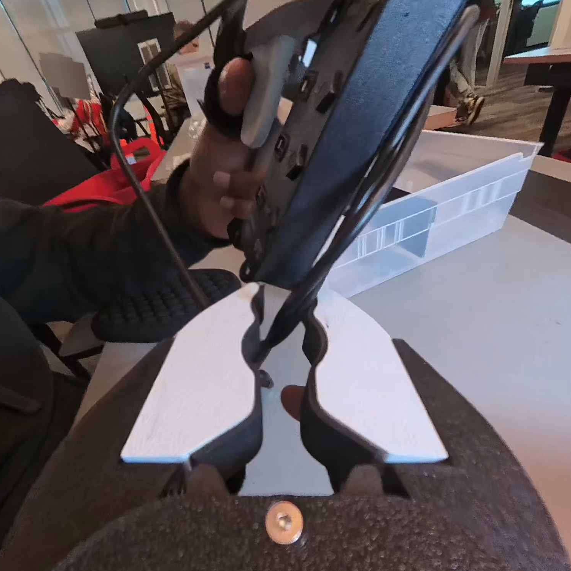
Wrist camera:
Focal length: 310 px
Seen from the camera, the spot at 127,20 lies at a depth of 169.6 inches.
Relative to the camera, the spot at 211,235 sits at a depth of 10.0 inches.
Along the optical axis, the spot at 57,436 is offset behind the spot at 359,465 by 7.8 inches.
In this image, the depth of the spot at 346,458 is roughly 2.6 inches.
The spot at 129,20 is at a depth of 169.8 inches.
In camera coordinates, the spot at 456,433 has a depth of 2.6 inches.
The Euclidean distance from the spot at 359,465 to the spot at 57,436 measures 12.1 inches.
